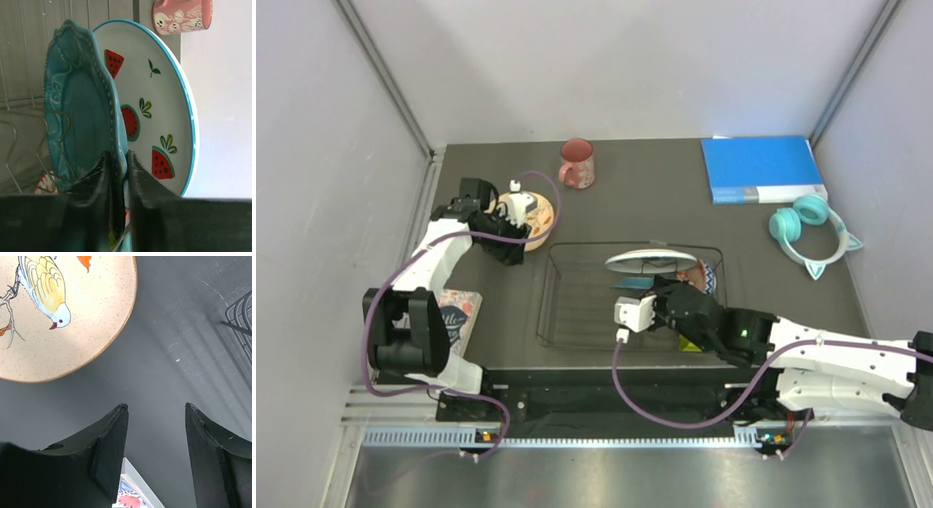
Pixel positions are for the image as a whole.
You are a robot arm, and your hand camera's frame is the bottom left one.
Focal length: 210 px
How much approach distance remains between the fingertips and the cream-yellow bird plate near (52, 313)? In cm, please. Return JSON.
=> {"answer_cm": 9.4}
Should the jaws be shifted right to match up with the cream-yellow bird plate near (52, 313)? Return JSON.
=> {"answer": false}
